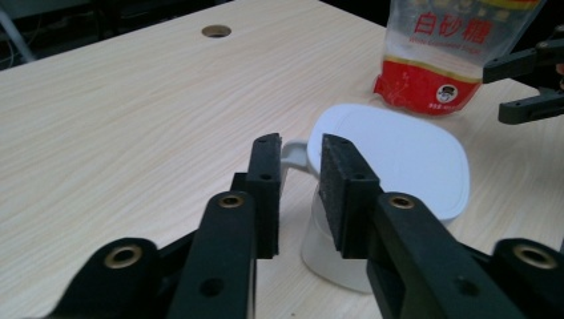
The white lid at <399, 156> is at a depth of 0.175 metres.
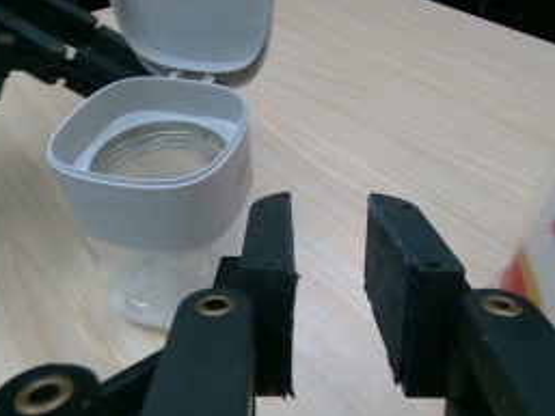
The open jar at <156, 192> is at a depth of 0.173 metres.
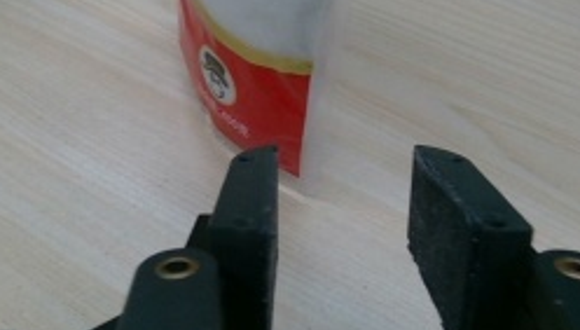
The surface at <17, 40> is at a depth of 0.238 metres.
